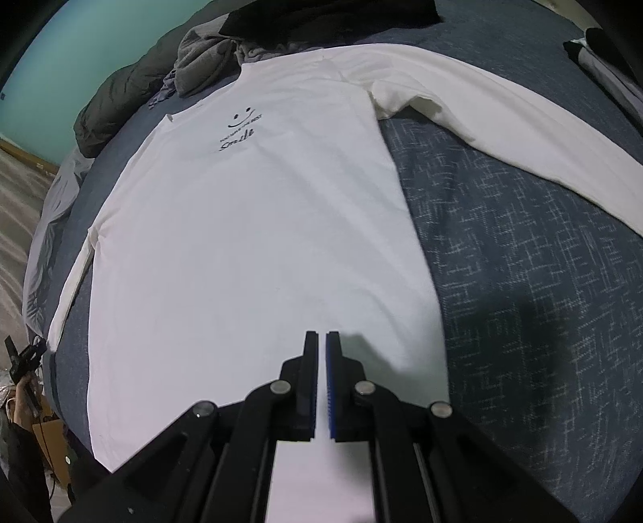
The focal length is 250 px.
Depth of the spot at (x=329, y=89) from the viewer? (in cm)
=> 19.8 centimetres
Depth of the dark blue cross-hatch bedspread at (x=522, y=281) from the viewer? (in cm)
=> 11.5 centimetres
How far is the spot at (x=335, y=149) from where the picture was taken? (in cm)
=> 18.2 centimetres
